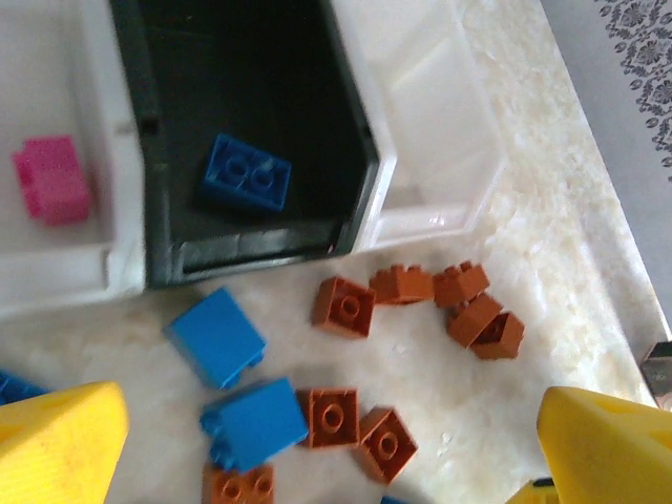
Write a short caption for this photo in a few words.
Sorting toy bricks into bins by colour
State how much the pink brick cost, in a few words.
Can't tell from the photo.
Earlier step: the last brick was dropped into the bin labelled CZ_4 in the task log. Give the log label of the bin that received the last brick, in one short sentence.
The last brick went into bin CZ_4.
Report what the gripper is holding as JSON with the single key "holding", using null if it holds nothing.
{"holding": null}
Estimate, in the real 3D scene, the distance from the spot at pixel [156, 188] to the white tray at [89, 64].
Roughly 0.058 m.
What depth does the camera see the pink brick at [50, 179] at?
It's about 0.180 m away.
